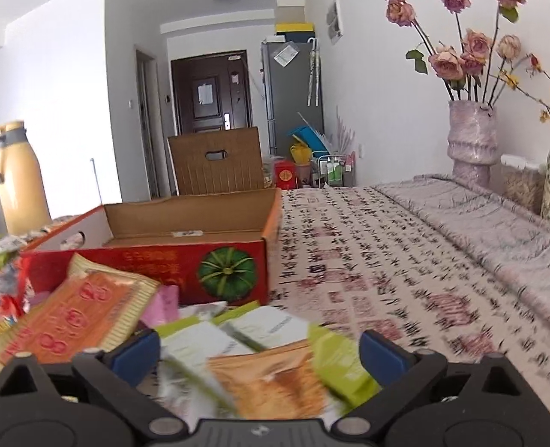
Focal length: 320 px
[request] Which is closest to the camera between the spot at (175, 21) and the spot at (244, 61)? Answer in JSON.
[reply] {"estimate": "spot at (175, 21)"}
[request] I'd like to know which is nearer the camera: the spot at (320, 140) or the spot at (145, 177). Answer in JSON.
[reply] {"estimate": "spot at (320, 140)"}
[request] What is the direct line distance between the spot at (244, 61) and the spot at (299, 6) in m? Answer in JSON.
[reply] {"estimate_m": 1.45}
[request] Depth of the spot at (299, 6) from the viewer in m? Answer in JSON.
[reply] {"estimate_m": 3.22}
